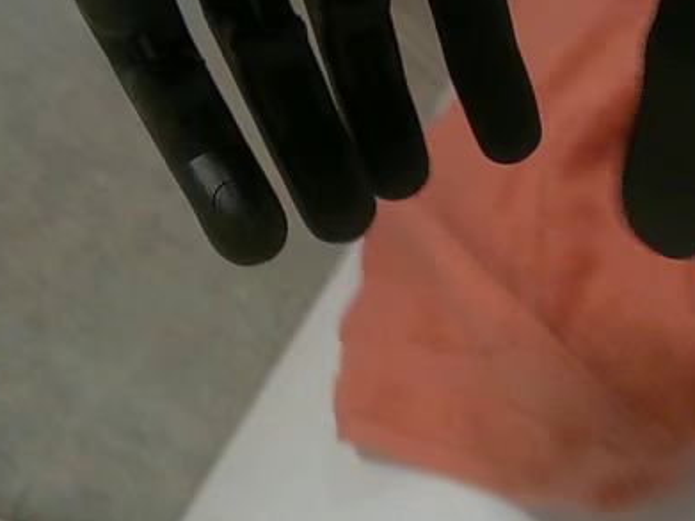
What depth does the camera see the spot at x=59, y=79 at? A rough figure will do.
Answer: ~62 centimeters
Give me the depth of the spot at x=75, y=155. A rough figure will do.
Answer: ~63 centimeters
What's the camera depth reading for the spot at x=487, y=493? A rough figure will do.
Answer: ~35 centimeters
